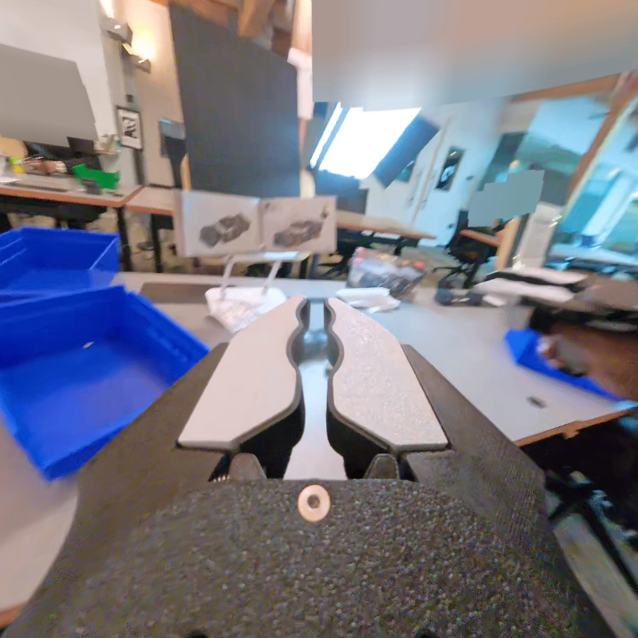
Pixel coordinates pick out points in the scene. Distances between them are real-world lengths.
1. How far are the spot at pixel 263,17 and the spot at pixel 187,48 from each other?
538.0 cm
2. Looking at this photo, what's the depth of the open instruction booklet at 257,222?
64.3 cm
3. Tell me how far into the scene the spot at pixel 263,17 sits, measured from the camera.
403.0 cm
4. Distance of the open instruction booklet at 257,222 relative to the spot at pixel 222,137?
18.1 cm
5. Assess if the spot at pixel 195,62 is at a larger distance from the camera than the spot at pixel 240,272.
no
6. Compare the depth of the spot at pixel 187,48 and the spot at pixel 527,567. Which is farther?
the spot at pixel 187,48
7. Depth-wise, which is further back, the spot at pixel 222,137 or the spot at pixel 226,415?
the spot at pixel 222,137
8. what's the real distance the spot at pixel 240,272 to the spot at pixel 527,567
291.9 cm
